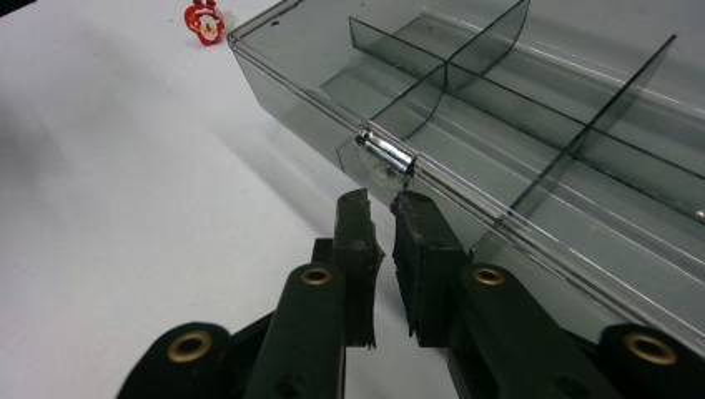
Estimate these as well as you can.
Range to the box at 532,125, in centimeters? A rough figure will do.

14 centimetres

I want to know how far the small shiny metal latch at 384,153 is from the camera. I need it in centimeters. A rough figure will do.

10 centimetres

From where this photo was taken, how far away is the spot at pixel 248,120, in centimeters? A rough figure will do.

19 centimetres

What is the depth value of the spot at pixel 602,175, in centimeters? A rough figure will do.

14 centimetres

